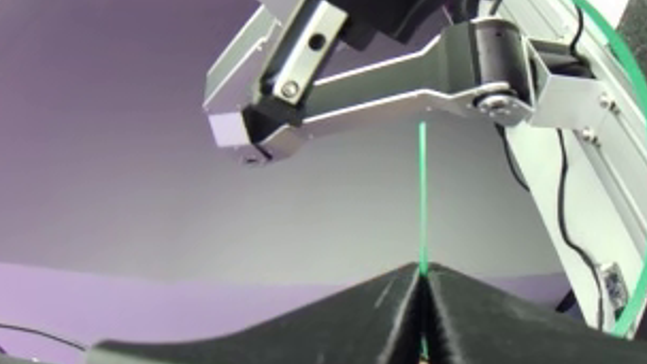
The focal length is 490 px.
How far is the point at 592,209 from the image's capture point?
0.437 meters

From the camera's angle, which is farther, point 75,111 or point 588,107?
point 75,111

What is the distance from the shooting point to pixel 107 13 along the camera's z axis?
2.527 m

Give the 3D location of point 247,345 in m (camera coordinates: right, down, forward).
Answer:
(-0.009, 0.019, 0.054)

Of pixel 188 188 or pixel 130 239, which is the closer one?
pixel 130 239

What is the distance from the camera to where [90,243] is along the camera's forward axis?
153.4 cm

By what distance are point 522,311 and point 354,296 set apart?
2.8 cm

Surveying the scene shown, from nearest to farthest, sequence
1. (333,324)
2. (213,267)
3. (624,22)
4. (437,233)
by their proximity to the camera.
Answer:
(333,324)
(624,22)
(213,267)
(437,233)

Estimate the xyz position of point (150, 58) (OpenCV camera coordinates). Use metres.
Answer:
(-0.878, -0.581, 2.238)

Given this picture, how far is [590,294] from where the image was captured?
1.423 feet

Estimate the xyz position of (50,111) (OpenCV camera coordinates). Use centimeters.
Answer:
(-126.5, -28.4, 194.0)

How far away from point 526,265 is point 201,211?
3.713ft

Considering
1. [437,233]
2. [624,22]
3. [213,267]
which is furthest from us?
[437,233]

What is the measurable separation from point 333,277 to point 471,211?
57.0 centimetres

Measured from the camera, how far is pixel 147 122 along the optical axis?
1.937 m

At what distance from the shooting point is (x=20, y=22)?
2457mm

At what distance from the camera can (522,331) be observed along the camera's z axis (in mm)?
59

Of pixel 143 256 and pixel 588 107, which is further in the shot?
pixel 143 256

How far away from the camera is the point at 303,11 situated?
16.8cm

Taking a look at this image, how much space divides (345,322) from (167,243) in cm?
159.5

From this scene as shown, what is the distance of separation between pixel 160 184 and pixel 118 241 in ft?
0.914

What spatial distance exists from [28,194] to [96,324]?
1.864ft

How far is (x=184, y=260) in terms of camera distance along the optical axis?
1.520m
